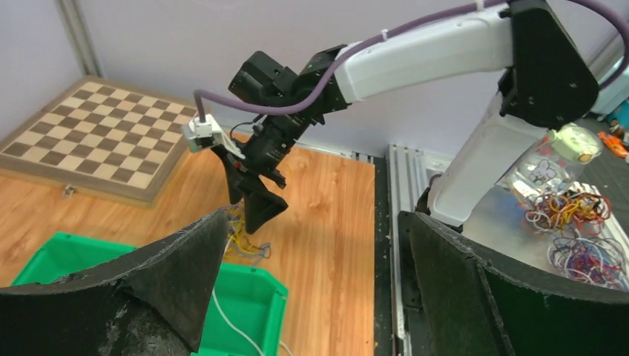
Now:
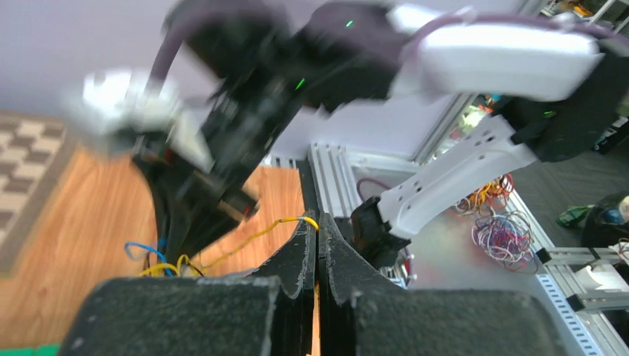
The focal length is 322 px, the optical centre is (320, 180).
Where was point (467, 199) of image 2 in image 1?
[548, 216]
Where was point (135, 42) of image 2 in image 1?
[254, 45]
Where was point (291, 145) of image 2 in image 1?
[373, 144]
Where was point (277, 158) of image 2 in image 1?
[357, 153]
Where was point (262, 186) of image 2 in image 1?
[339, 174]
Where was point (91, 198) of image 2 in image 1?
[207, 163]
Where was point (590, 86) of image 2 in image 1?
moved
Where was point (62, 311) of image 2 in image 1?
hidden
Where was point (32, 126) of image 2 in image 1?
[175, 105]
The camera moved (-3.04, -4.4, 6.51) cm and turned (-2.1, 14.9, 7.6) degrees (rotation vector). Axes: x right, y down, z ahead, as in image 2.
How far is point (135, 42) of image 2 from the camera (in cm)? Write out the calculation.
In image 1: (254, 45)
Lens distortion: small
Without the rotation = (254, 45) rotated by (2.1, -14.9, -7.6) degrees = (137, 33)
Parallax in y = 33 - 42 = -9 px, too small to triangulate
Depth ≈ 52.3 cm
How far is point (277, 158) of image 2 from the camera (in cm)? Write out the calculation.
In image 1: (357, 153)
Lens distortion: small
Without the rotation = (357, 153) rotated by (2.1, -14.9, -7.6) degrees = (268, 142)
Parallax in y = 142 - 158 = -16 px
Pixels from centre = 142 - 180 = -38 px
Depth = (focal length × move down - pixels from centre × move ahead) / parallax = (322 × (-4.4) - (-38) × 6.51) / (-16) = (-1416.8 - (-247.38)) / (-16) = -1169.42 / (-16) = 73.1 cm
